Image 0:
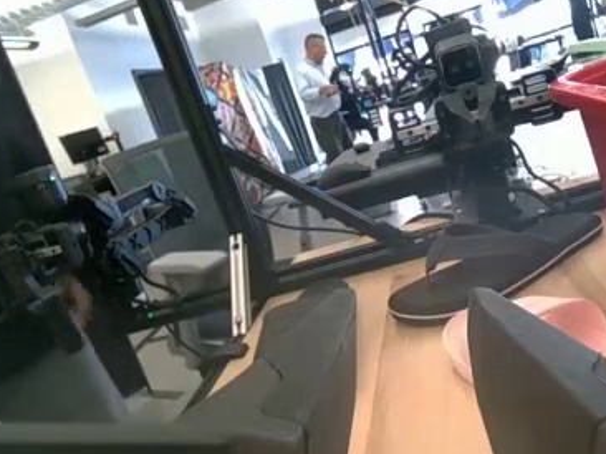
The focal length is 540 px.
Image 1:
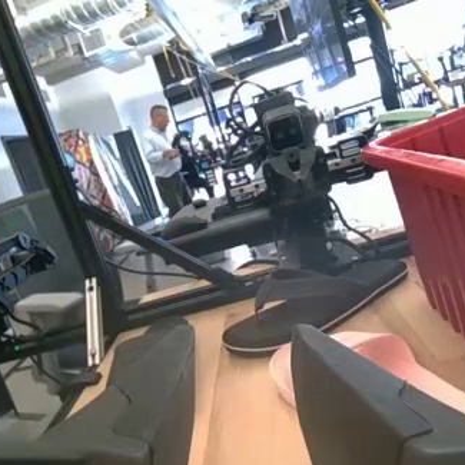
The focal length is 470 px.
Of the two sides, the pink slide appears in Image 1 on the right.
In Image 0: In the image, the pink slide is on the right.
